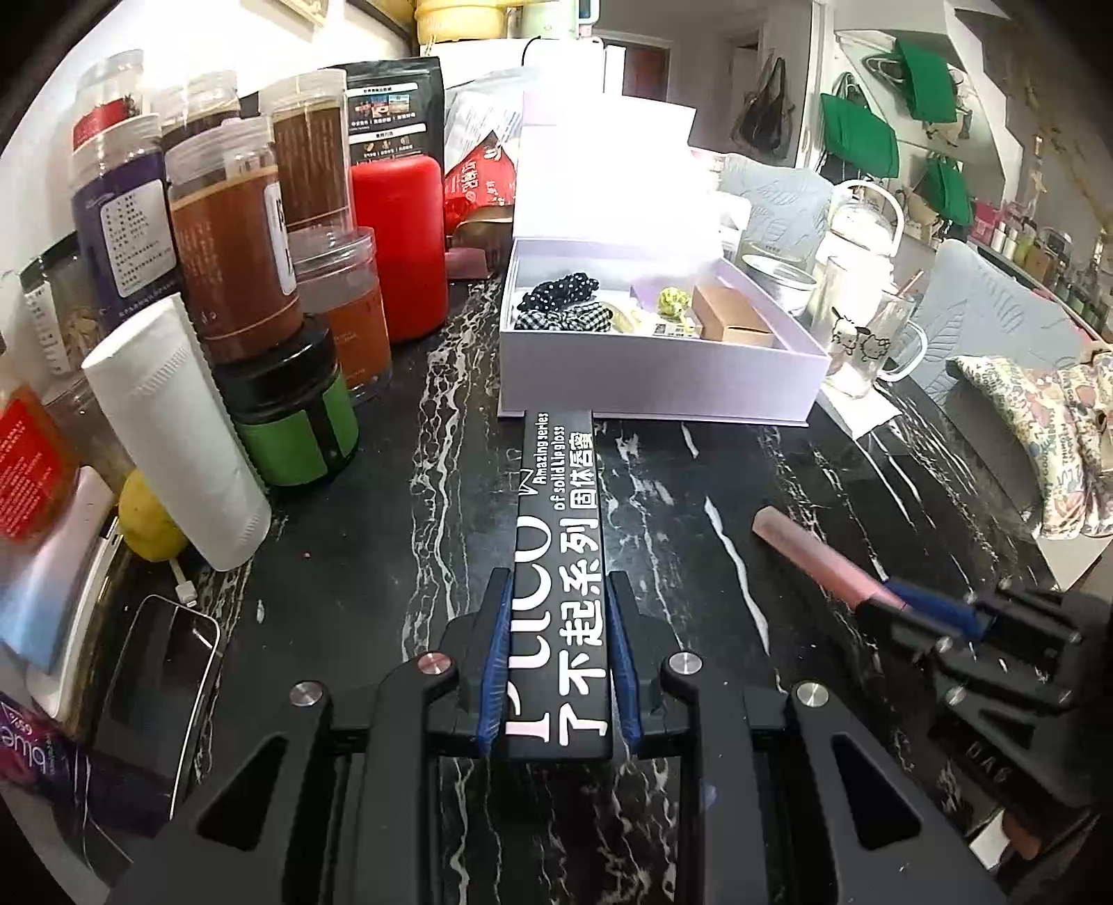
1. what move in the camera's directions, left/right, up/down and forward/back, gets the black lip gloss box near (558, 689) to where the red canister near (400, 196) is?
left 112 millimeters, up 250 millimeters, forward 155 millimeters
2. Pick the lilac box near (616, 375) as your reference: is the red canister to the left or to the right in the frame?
left
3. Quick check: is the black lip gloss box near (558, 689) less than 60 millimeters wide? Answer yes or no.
yes
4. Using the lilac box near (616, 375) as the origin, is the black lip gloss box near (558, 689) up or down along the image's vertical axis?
down
